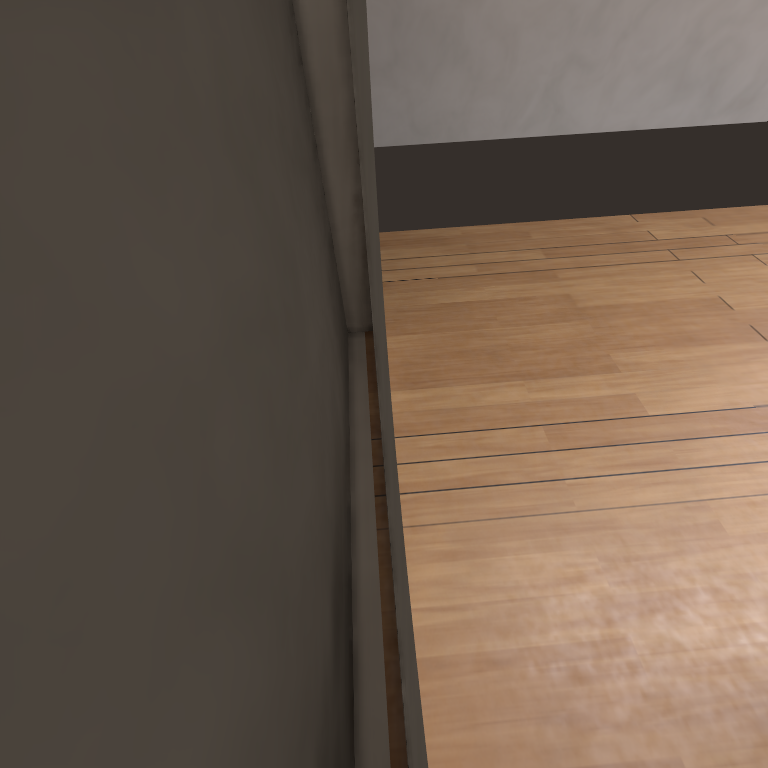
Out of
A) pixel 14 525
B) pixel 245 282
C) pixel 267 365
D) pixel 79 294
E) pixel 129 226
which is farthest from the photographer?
pixel 267 365

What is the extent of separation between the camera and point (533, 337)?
1.834 meters

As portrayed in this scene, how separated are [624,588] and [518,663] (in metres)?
0.458

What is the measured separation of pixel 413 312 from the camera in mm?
1991

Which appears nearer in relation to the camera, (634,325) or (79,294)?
(79,294)

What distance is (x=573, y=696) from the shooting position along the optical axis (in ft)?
3.155

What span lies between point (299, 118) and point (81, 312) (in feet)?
3.153

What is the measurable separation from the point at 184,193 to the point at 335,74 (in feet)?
3.599

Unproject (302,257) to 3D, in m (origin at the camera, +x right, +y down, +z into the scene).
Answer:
(-0.189, -0.293, 0.744)

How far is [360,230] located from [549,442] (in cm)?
126.8

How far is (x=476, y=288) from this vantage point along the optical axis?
211.0 cm

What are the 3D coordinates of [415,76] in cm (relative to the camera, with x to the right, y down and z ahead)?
(31.5, -307.0, 320.9)

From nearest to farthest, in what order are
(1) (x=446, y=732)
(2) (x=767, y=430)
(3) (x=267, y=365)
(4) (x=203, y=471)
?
(4) (x=203, y=471), (3) (x=267, y=365), (1) (x=446, y=732), (2) (x=767, y=430)

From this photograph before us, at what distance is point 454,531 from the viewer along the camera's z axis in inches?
48.89

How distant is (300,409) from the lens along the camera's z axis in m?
0.610

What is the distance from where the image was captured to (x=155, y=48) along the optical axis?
247 mm

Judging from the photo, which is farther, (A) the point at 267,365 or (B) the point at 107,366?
(A) the point at 267,365

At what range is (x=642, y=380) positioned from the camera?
163.4 cm

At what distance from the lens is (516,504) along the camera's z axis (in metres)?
1.294

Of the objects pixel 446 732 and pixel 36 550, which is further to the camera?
pixel 446 732

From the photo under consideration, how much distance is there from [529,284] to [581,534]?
1534mm

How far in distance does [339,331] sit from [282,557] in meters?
1.098

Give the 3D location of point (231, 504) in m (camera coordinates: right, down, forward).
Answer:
(-0.147, 0.116, 0.309)
